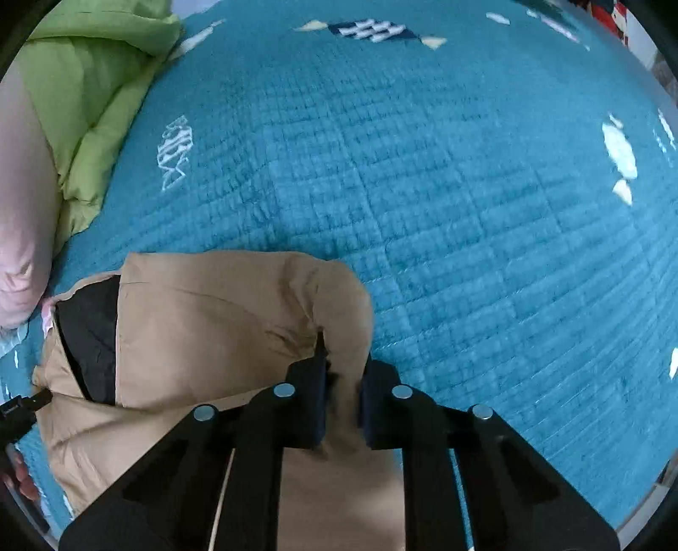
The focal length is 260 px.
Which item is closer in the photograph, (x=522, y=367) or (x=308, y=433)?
(x=308, y=433)

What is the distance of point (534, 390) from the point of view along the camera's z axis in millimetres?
114

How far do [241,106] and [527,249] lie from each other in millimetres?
246

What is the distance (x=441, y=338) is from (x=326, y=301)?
6.6 cm

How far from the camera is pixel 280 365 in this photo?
124mm

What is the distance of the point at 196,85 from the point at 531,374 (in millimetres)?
400

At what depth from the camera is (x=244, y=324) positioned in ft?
0.420

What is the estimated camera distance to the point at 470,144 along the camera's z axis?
15.2cm

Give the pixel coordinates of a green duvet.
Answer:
[85,98]

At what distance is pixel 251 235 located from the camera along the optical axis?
0.509ft

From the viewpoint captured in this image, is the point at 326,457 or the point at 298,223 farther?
the point at 298,223

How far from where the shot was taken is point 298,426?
6.6 cm

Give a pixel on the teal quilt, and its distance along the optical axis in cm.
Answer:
[466,191], 14.5 cm

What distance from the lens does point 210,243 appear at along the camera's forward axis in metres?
0.158

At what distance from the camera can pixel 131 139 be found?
0.207 meters

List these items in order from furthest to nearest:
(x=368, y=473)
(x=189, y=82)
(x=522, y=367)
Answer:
(x=189, y=82)
(x=522, y=367)
(x=368, y=473)

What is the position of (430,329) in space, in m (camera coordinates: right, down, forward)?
(0.048, 0.028, 0.132)

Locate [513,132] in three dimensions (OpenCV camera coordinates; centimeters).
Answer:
(13.8, -11.3, 15.1)

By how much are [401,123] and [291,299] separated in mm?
142
